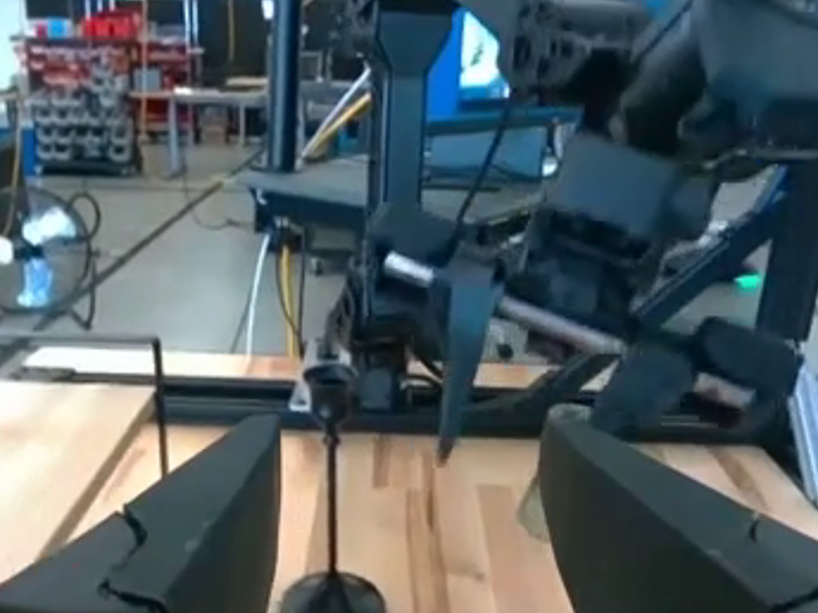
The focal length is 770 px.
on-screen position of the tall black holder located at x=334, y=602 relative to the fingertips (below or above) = below
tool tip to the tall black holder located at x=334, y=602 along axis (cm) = 29
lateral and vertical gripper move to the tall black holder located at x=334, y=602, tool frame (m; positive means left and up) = [0.02, -0.28]
